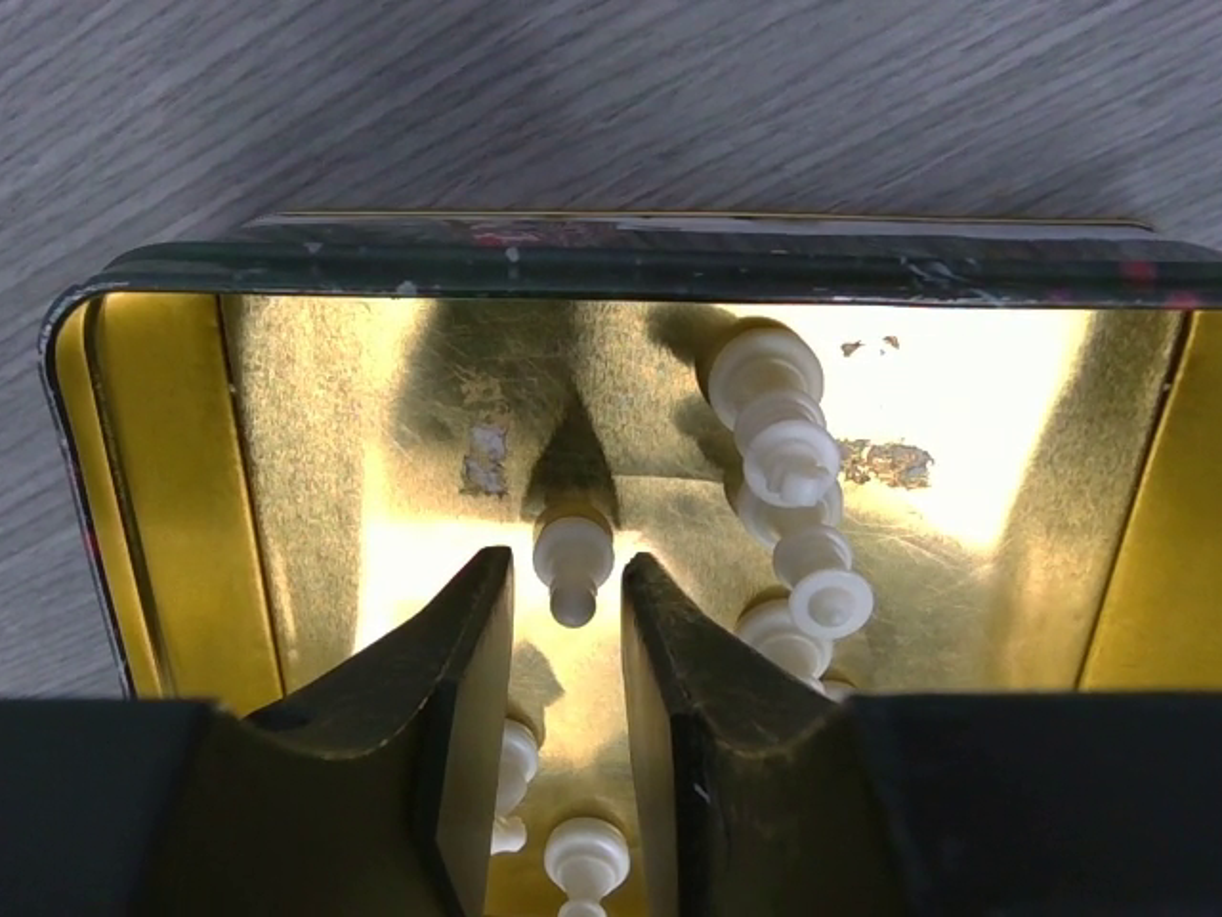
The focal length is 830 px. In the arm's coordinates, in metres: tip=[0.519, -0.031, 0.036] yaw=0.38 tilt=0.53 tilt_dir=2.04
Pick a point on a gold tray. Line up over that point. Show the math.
Gold tray: at (1137, 543)
Going straight down, the gripper lands at: (561, 568)
Gap right in the image ≈ 0.108 m
Gap up in the image ≈ 0.002 m
Image right, in the arm's axes = (cos(yaw), sin(yaw)) = (cos(0.38), sin(0.38)) = (0.929, 0.371)
Image up, in the arm's axes = (-sin(yaw), cos(yaw)) = (-0.371, 0.929)
Move = gap right × image right + gap up × image up = 0.108 × (0.929, 0.371) + 0.002 × (-0.371, 0.929) = (0.100, 0.042) m
New position = tip + move = (0.519, -0.031) + (0.100, 0.042) = (0.619, 0.011) m
Length of the move = √(0.100² + 0.042²) = 0.108 m
Lined up before moving (within 0.02 m)? 0.108 ≥ 0.02, so no
